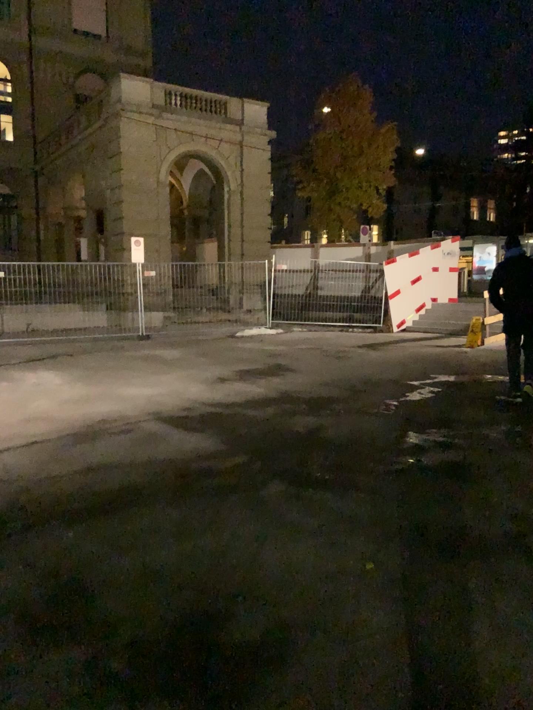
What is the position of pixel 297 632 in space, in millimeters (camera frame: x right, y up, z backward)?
(127, -1144, -2369)

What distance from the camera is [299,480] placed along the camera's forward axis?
4129 mm

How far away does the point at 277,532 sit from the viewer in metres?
3.28

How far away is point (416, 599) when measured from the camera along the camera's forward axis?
2584 mm

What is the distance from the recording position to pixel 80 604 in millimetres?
2594

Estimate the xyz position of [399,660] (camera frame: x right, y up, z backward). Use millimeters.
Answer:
(499, -1163, -2195)

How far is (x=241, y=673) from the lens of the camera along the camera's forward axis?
2.15 metres

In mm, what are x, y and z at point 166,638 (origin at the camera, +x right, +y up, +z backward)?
(-393, -1157, -2352)

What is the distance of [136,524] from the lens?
3449 mm

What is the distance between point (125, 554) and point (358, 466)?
194 centimetres

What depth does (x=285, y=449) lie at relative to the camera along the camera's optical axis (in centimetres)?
481

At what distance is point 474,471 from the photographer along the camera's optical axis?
415 centimetres

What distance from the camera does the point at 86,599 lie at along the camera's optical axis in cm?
264

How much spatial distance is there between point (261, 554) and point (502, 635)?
119 centimetres

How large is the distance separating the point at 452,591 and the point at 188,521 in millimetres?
1529
